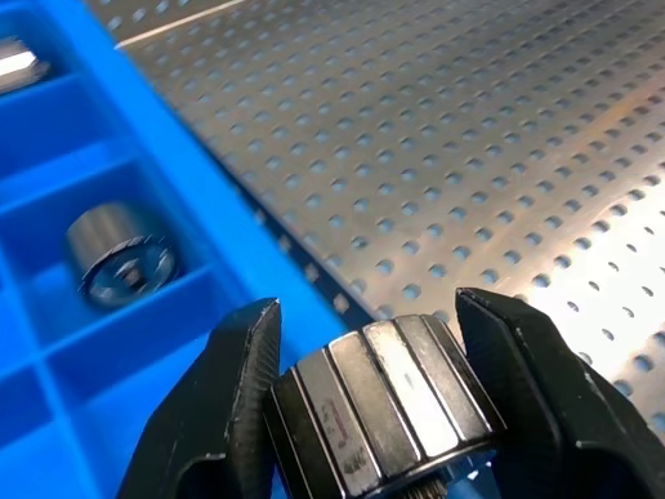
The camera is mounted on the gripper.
As far as I can tell, the ribbed metal roller at (385, 428) is 8 centimeters from the camera.
As far as I can tell, the spot at pixel (532, 13) is 38 centimeters from the camera.
In the real scene, the ribbed metal roller at (385, 428) and the spot at pixel (250, 430) are separated by 2 centimeters, point to point.
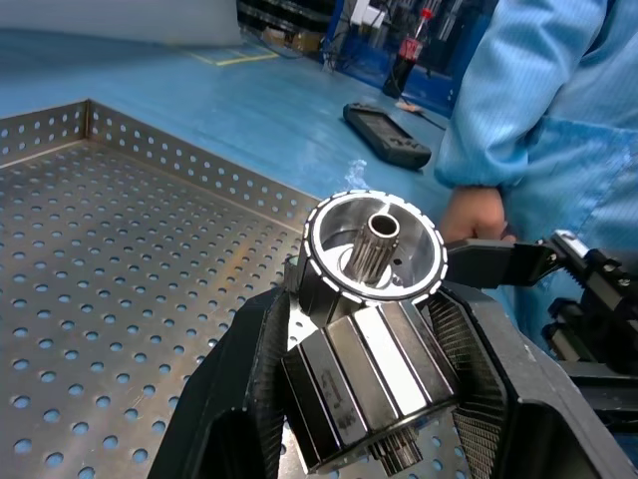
As far as I can tell, the roller at (367, 330) is 8 centimeters from the camera.
As far as I can tell, the spot at pixel (603, 30) is 34 centimeters from the camera.
In the real scene, the roller at (367, 330) and the spot at pixel (243, 129) are separated by 46 centimeters, point to point.
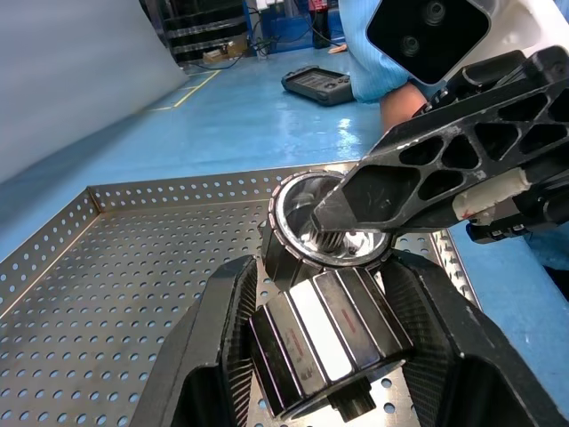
As far as I can tell, the roller at (324, 334) is 8 centimeters from the camera.
As far as I can tell, the spot at pixel (148, 170) is 52 centimeters from the camera.
In the real scene, the spot at pixel (114, 334) and the roller at (324, 334) are separated by 25 centimeters, point to point.
